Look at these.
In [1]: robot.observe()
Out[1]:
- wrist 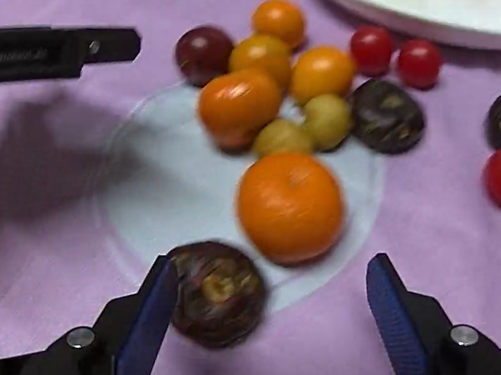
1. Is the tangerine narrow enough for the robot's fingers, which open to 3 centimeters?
No
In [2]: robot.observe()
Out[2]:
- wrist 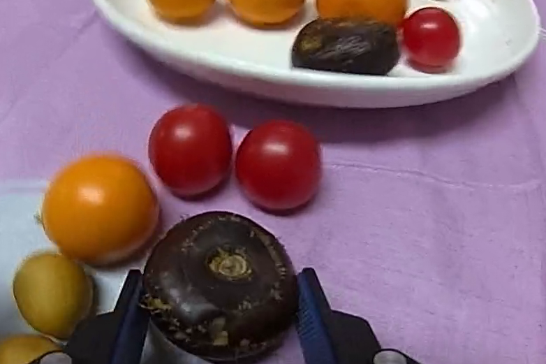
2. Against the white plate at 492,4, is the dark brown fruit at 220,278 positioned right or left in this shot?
Left
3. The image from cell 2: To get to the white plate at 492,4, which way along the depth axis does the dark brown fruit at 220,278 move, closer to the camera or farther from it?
Farther
